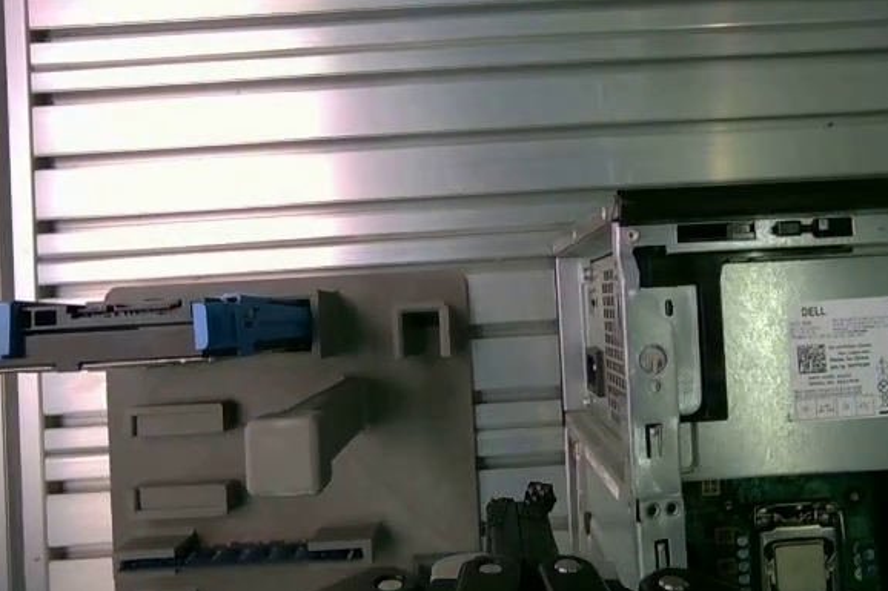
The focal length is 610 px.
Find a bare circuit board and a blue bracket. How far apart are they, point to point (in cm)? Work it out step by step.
Bare circuit board: at (793, 541), depth ≈ 34.4 cm
Blue bracket: at (232, 323), depth ≈ 22.2 cm
Gap across the image ≈ 30.0 cm
Depth gap = 34.4 - 22.2 = 12.2 cm
Straight-line distance = sqrt(gap across the image^2 + depth gap^2) = sqrt(30.0^2 + 12.2^2) = 32.4 cm
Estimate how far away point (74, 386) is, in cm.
36.7
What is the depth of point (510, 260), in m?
0.371
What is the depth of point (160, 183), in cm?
37.2
